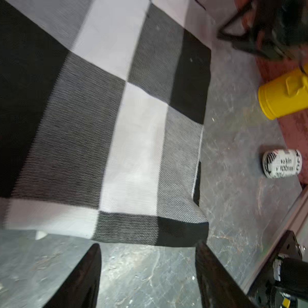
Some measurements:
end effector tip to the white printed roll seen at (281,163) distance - 0.417 m
